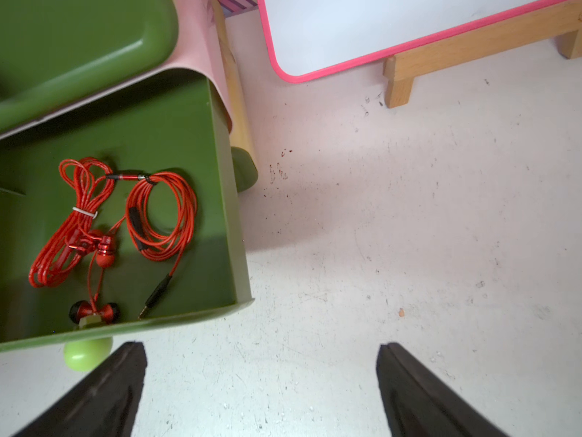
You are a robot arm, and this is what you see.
I need the actual distance from the spot at (431, 193) to the spot at (317, 379), not the on-screen one. (Unit: cm) A rough figure will do. Just the number.
18

I need the actual distance from the spot at (299, 338) to the spot at (2, 210), not the on-screen one. (Unit: cm) A rough figure will do. Just the number.
26

I need the actual distance from the spot at (3, 47) to the spot at (79, 304), not the on-screen one. (Unit: cm) A rough figure will do. Just the number.
15

Say which is more distant from the camera: the spot at (79, 304) or the spot at (322, 249).
spot at (322, 249)

what depth is the spot at (299, 338) at
(Unit: cm) A rough figure will do. Just the number.
22

From the camera's viewpoint, is the spot at (431, 193) closer in than the spot at (317, 379)? True or false?
false

5 cm — is the spot at (3, 47) closer than that to the camera? True or false?
false

